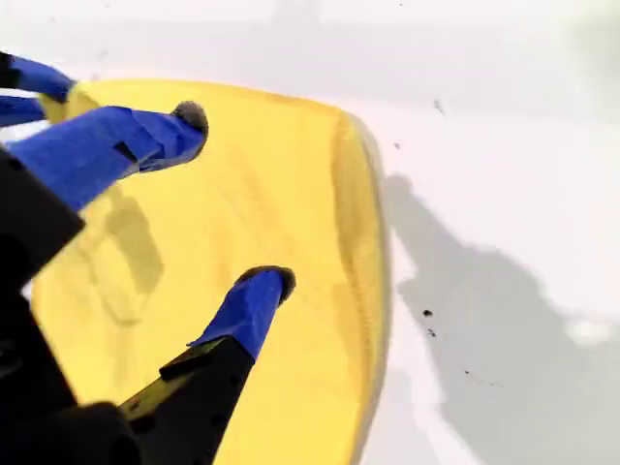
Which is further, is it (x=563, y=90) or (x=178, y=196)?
(x=178, y=196)

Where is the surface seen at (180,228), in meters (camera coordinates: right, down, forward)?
(-0.078, -0.002, 0.257)

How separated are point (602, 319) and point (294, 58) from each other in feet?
0.509

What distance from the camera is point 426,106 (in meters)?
0.166

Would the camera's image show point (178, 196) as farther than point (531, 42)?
Yes

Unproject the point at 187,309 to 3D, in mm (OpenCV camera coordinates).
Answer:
(-78, 48, 270)

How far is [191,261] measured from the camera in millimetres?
259

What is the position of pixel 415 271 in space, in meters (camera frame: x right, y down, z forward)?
(0.042, 0.016, 0.180)

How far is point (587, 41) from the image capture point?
0.136 meters

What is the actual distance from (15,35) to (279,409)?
0.317 metres

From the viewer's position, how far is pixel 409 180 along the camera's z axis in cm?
17.6

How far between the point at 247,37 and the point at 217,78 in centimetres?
2.7

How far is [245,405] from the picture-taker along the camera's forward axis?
0.256 meters

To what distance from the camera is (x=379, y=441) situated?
0.668ft

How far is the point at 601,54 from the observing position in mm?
134

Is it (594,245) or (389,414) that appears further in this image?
(389,414)

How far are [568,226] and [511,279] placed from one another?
0.026 metres

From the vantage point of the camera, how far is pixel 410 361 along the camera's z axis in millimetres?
188

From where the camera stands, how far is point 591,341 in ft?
0.483

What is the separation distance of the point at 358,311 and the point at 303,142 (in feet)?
0.262

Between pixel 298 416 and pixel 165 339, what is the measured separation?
0.106 meters
